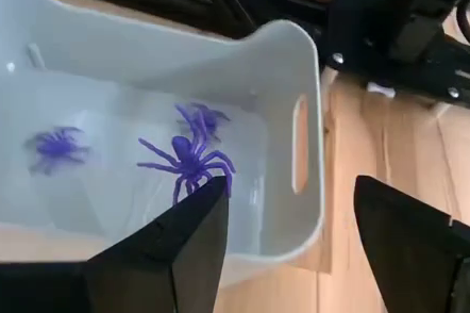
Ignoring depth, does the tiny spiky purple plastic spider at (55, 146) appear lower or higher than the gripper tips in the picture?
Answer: Higher.
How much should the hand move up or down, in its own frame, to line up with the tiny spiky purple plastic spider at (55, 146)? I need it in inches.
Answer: Down by 1.0 inches.
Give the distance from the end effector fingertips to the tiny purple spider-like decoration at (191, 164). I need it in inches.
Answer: Roughly 5.0 inches.
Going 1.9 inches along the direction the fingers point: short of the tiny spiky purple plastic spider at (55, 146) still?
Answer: Yes.
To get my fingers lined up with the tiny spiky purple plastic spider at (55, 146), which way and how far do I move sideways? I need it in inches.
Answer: Left by 5.4 inches.
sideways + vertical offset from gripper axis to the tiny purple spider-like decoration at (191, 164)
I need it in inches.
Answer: Left by 2.3 inches and down by 1.7 inches.
